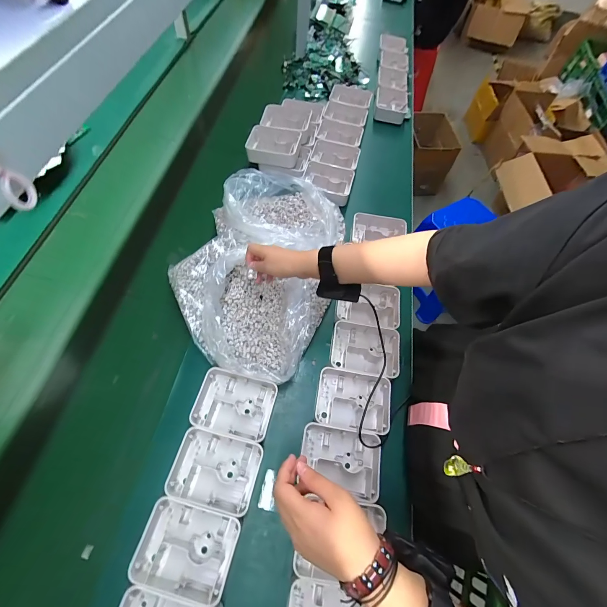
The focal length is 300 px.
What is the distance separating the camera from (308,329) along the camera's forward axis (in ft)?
1.906

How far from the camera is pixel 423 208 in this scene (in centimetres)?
177.5

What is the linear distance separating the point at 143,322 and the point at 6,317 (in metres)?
0.304

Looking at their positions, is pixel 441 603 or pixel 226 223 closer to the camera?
pixel 441 603

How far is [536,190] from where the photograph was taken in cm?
151.7

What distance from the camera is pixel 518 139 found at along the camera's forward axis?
1644 mm

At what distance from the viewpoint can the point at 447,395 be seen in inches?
15.80

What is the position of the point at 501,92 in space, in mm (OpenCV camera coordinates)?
(1256, -1344, 1889)

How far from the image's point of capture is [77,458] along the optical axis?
486 millimetres

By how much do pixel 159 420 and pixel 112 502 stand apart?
0.132 meters

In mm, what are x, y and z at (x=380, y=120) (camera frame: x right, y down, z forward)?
(243, -582, 943)

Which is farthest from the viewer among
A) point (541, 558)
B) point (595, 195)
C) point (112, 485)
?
point (112, 485)

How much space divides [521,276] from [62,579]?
68.1cm

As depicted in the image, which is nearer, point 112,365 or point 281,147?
point 112,365

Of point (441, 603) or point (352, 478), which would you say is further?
point (352, 478)

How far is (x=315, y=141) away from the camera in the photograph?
818 millimetres

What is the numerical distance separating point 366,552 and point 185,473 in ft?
1.091

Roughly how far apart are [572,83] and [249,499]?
260.8 centimetres

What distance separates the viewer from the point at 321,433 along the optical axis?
0.517 m

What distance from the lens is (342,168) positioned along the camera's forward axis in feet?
2.561

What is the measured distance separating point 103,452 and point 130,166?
1148 millimetres

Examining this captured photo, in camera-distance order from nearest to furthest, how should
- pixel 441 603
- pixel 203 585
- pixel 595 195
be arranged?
pixel 595 195
pixel 441 603
pixel 203 585

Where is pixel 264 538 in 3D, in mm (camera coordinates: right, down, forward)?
(-60, 360, 456)
